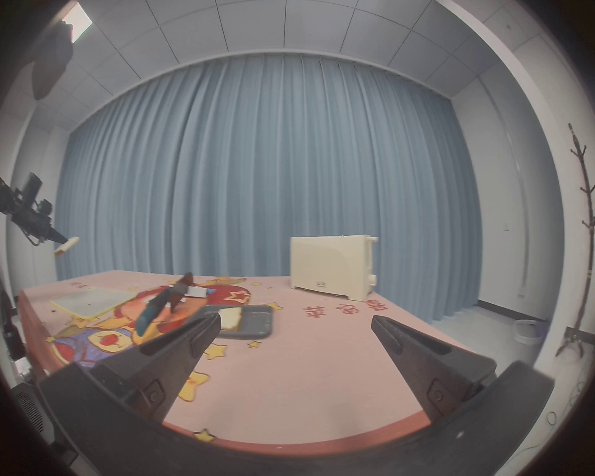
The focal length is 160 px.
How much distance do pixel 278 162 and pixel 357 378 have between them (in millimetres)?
1221

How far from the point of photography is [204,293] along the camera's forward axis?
1.271 ft

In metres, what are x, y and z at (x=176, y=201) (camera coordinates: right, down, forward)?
(-0.921, -0.284, 1.037)

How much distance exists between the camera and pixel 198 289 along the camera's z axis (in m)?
0.390

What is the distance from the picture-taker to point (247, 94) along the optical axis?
3.601 feet

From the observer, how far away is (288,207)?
114.3cm

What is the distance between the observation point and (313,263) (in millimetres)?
439

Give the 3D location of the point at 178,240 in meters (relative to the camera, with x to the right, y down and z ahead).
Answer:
(-0.895, 0.019, 1.050)

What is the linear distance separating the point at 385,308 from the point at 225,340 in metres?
0.327

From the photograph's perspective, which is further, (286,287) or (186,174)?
(186,174)

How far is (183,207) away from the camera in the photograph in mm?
1071

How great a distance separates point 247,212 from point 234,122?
786 millimetres

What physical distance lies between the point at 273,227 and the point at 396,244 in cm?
99.5

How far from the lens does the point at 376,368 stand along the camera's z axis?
0.153 meters

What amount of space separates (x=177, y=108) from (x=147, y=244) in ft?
4.209

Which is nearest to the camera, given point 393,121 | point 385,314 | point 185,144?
point 385,314

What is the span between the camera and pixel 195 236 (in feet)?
3.549

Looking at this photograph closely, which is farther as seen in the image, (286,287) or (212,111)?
(212,111)

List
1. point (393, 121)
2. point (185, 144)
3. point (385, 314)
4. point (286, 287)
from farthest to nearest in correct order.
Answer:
1. point (393, 121)
2. point (185, 144)
3. point (286, 287)
4. point (385, 314)

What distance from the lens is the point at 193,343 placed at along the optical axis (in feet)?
0.200

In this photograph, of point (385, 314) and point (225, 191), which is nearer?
point (385, 314)

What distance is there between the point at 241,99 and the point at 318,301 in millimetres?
1638

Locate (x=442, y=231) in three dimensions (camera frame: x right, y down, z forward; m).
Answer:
(1.410, -0.063, 1.222)
